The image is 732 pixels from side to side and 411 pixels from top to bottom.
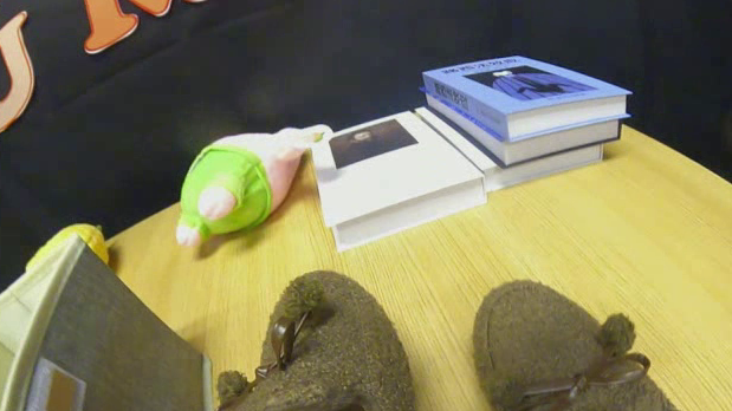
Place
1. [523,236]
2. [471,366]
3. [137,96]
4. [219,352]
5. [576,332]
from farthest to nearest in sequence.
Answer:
[137,96], [523,236], [219,352], [471,366], [576,332]

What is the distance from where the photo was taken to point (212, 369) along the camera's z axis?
0.280 m

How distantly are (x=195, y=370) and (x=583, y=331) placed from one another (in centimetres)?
27.8

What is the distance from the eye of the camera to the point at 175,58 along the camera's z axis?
2.006 ft

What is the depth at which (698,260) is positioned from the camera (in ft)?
0.814

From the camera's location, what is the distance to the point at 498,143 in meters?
0.376

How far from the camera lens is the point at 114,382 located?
16.4 cm

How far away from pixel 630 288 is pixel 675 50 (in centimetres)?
80.6

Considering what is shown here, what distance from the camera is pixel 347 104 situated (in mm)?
727

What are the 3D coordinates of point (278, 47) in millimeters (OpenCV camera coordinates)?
(-163, -339, 648)

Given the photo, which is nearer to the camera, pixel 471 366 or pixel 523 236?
pixel 471 366

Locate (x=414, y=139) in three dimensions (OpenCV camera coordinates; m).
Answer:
(0.060, -0.099, 0.495)

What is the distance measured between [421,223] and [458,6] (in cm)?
55.6

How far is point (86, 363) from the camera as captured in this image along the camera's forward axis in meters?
0.153

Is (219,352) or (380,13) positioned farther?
(380,13)

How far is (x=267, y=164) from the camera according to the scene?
1.457ft

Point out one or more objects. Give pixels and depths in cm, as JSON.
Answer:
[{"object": "plush toy", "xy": [232, 187], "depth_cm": 40.2}]

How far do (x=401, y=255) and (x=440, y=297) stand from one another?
0.242 feet
